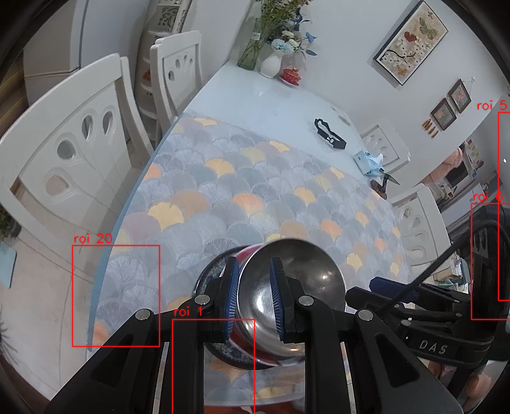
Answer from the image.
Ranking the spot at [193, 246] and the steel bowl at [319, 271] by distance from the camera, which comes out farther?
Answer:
spot at [193, 246]
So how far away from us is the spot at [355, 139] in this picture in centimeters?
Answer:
81.0
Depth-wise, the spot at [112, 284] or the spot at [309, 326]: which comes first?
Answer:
spot at [309, 326]
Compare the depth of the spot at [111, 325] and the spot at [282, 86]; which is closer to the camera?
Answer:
spot at [111, 325]
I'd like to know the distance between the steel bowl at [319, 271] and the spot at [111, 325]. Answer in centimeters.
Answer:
25.6
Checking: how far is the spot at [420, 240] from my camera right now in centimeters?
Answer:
51.7
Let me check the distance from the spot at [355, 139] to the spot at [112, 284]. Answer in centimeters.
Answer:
102.2
